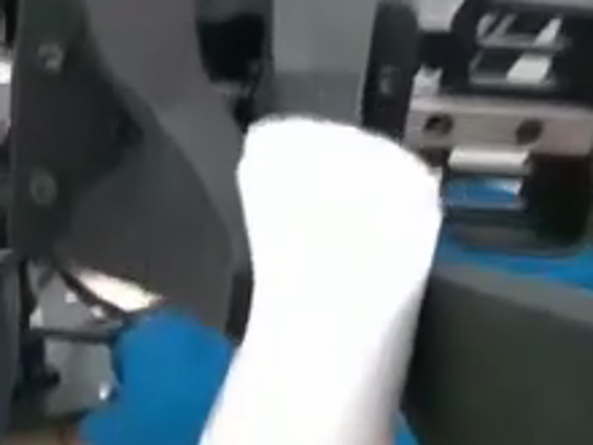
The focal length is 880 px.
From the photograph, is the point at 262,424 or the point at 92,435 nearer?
the point at 262,424

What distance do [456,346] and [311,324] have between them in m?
0.01

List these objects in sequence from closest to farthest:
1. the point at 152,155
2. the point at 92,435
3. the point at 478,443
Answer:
the point at 478,443 → the point at 152,155 → the point at 92,435

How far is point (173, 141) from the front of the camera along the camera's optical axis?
0.12 metres

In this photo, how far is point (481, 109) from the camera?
189 mm

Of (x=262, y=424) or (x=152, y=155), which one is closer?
(x=262, y=424)

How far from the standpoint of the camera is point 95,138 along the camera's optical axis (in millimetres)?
144

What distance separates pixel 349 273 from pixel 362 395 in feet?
0.04

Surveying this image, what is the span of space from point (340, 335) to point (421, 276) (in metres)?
0.01

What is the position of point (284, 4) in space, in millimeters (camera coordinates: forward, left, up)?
(158, 3, 40)

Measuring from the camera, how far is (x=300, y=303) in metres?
0.10

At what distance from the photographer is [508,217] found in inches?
8.22

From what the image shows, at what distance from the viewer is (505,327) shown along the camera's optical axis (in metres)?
0.08

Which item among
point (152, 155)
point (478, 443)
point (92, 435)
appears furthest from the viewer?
point (92, 435)

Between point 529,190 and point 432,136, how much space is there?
0.092 ft

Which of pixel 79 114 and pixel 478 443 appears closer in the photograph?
pixel 478 443

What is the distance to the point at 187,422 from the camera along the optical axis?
0.38m

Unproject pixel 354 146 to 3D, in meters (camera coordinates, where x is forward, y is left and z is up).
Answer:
(0.113, -0.007, 0.010)

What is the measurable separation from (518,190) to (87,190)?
0.333 feet

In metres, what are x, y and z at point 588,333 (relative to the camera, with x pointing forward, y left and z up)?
(0.075, -0.022, -0.008)

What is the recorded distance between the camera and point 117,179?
13.9 cm

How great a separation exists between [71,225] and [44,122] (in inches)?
0.75

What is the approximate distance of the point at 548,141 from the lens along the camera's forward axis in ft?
0.64
